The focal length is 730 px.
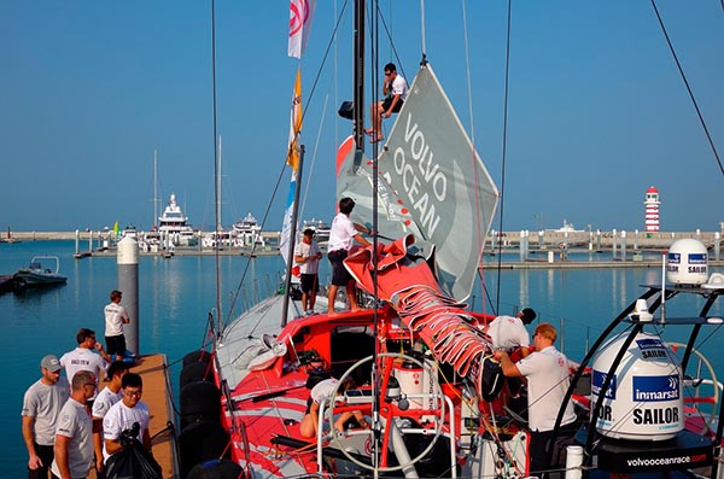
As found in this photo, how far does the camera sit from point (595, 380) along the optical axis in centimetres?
499

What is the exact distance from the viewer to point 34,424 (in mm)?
6242

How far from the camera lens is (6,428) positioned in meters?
14.1

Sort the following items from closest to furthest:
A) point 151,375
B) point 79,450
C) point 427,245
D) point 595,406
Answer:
point 595,406
point 79,450
point 427,245
point 151,375

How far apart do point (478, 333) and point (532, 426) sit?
3.65 feet

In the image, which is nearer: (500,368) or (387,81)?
(500,368)

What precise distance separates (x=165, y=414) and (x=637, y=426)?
6330 mm

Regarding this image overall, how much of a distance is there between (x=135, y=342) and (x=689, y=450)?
433 inches

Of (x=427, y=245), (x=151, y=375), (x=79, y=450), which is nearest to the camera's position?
(x=79, y=450)

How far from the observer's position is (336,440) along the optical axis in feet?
17.8

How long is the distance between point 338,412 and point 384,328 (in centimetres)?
276

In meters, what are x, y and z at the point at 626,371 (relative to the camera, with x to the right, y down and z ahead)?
(1.72, 0.86, 4.78)

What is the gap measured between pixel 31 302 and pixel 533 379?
3794 cm

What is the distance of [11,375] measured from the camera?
63.6ft

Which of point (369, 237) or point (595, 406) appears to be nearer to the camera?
point (595, 406)

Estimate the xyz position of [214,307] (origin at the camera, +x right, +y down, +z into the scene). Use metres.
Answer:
(-7.19, 3.28, 35.72)

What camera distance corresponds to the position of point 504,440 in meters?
6.46

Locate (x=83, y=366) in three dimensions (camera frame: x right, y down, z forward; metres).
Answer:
(-3.02, 1.38, 7.98)

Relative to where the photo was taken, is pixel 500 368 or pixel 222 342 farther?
pixel 222 342

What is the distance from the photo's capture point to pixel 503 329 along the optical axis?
7.20 m

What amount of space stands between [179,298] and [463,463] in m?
34.8

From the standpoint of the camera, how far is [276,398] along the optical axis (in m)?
8.89

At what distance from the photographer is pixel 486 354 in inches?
241
